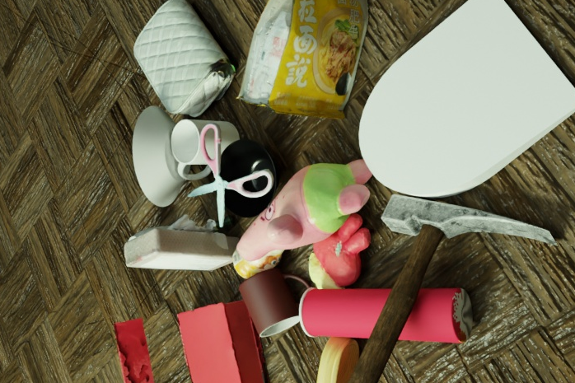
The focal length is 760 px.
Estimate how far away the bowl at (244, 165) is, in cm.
120.6
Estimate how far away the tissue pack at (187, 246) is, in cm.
124.0
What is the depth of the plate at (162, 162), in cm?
129.4
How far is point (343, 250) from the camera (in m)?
1.069
